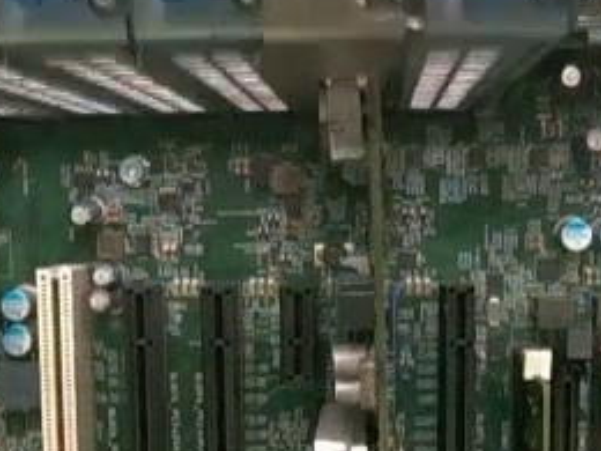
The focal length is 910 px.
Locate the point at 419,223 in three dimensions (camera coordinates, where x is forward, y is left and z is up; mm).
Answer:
(236, -31, 0)

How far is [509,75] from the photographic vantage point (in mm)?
170

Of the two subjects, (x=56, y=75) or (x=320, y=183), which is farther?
(x=320, y=183)

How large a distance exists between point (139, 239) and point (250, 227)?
0.097 ft

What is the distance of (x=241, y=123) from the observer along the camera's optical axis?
239mm

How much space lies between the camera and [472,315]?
0.746ft

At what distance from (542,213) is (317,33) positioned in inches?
4.77

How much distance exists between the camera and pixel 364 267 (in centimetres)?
23.7

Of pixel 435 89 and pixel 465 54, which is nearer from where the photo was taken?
pixel 465 54

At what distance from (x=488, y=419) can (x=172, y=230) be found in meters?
0.097

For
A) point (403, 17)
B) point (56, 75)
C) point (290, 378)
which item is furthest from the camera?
point (290, 378)

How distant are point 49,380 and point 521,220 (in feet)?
0.419

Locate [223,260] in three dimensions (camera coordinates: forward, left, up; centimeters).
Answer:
(24.0, 2.0, -0.9)

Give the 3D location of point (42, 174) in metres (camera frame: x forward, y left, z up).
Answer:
(0.244, 0.068, 0.013)

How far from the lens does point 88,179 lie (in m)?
0.243

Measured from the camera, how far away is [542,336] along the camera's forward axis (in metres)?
0.234

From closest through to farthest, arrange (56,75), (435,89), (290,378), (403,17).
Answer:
(403,17), (56,75), (435,89), (290,378)

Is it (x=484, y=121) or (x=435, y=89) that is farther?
(x=484, y=121)

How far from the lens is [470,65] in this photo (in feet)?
0.515

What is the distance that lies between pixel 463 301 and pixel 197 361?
7.2cm

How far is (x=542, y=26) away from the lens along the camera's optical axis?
0.417 ft

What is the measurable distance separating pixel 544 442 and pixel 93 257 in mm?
124

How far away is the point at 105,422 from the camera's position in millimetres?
243
